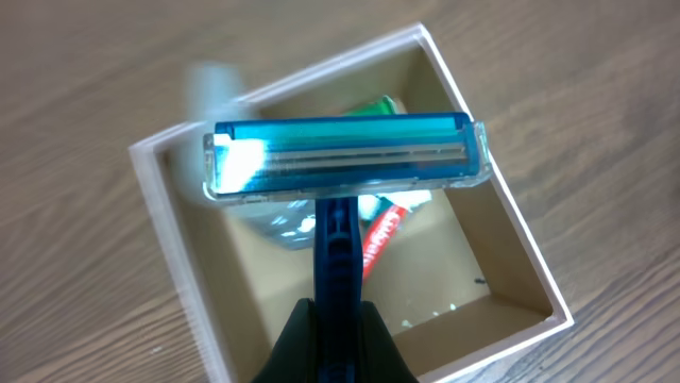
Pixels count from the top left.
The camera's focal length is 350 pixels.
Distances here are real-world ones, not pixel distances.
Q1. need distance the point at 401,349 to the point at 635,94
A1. Estimated: 30.5 cm.

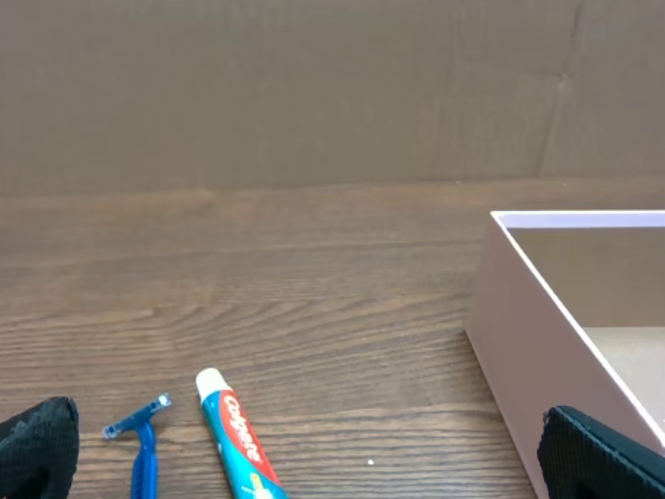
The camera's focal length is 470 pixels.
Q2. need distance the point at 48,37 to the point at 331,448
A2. Estimated: 49.4 cm.

